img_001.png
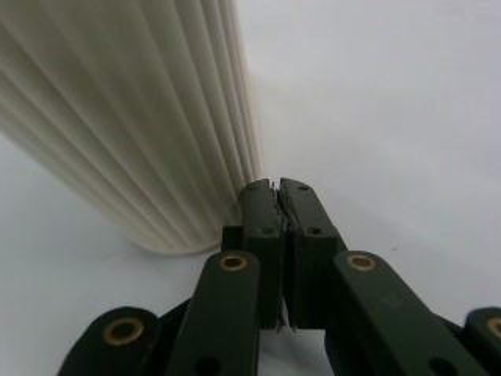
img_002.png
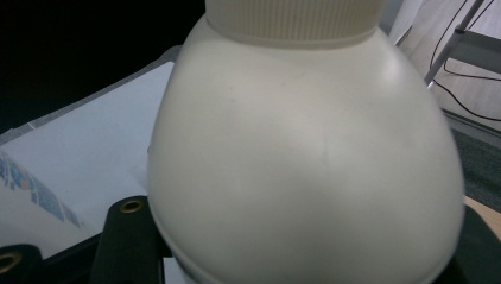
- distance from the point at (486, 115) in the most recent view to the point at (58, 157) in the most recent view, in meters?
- 1.870 metres
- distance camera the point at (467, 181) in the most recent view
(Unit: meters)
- 1.125 metres
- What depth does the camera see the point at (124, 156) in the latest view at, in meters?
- 0.380 metres
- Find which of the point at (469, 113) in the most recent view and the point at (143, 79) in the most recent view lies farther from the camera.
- The point at (469, 113) in the most recent view
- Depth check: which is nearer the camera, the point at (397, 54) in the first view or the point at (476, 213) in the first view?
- The point at (476, 213) in the first view
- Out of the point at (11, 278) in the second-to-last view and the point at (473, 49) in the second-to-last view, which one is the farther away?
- The point at (473, 49) in the second-to-last view
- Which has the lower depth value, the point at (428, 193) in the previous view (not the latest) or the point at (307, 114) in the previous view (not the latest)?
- The point at (428, 193) in the previous view (not the latest)
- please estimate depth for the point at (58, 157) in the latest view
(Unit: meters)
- 0.377 metres
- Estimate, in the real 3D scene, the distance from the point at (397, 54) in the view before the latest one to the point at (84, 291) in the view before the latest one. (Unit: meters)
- 0.154 metres
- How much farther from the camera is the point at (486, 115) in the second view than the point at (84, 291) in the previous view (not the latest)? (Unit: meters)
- 1.281 metres
